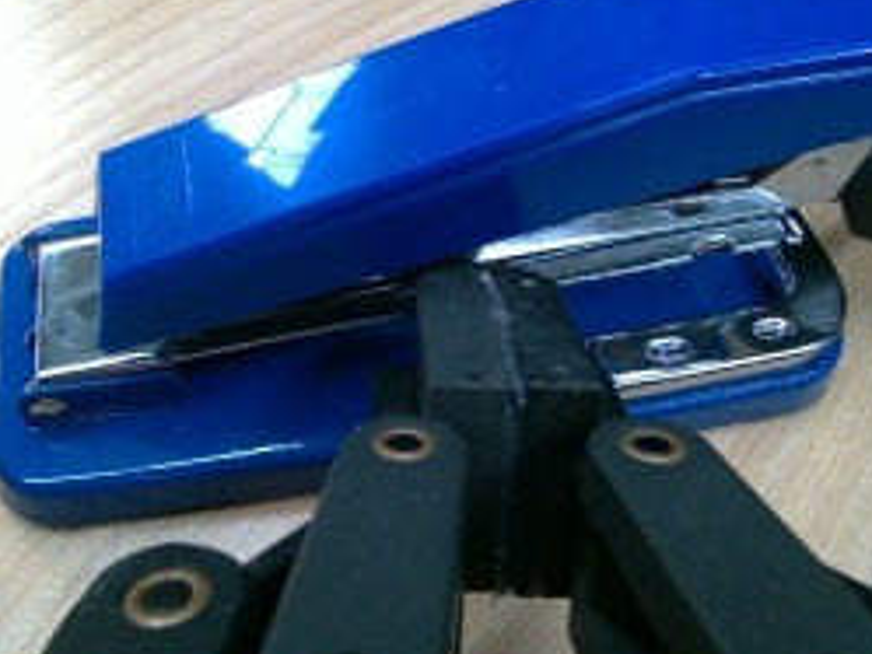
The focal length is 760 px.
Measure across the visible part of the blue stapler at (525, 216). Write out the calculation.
Real span: about 12.7 cm
Endpoints: (2, 304), (855, 162)
Span in pixels = sqrt((855 - 2)^2 + (304 - 162)^2) = 865 px
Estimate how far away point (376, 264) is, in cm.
8.6
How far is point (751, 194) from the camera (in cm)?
11.0
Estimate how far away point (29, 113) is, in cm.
15.4
